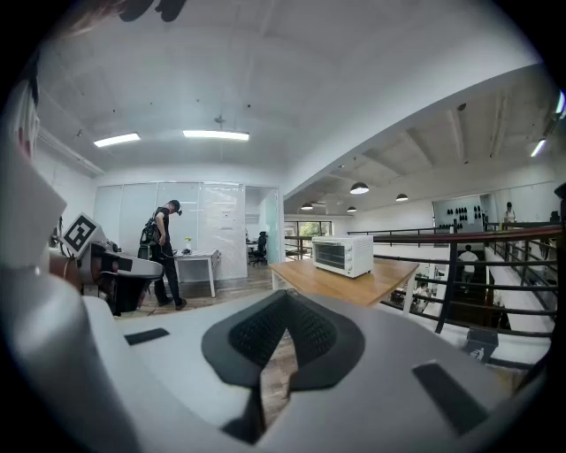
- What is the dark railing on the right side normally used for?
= It keeps people from falling over the edge to the level below.
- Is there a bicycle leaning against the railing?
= No, there isn't.
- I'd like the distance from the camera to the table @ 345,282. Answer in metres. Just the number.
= 0.8
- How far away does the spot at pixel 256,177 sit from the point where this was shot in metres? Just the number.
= 3.5
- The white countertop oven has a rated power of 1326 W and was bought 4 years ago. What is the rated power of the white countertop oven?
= Its rated power is 1326 W.
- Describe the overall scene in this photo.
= A wide-angle view shows a bright indoor workspace on an upper level, with white walls and lights on the ceiling. A person in dark clothes stands on the left near a white desk, and a white appliance sits on a wooden table. A dark railing on the right overlooks a lower area, and gripper jaws fill the foreground.
